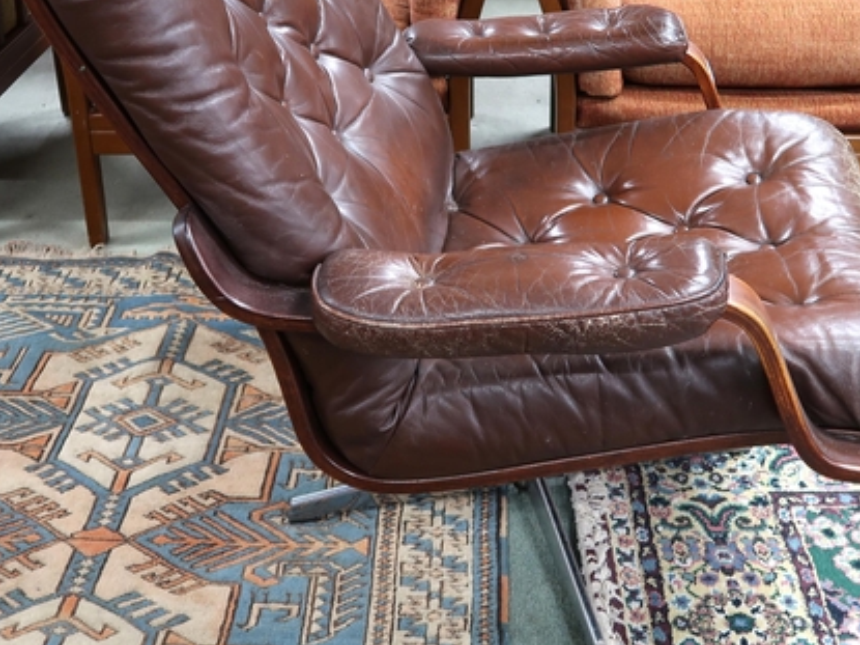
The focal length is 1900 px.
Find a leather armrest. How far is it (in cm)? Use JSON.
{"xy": [521, 297], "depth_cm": 184.8}
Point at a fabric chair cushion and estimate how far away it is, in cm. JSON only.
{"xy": [780, 23], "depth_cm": 279.4}
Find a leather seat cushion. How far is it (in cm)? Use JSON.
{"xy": [672, 380], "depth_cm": 198.3}
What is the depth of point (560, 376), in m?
1.989
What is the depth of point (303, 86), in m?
2.162
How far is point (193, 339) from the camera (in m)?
2.800
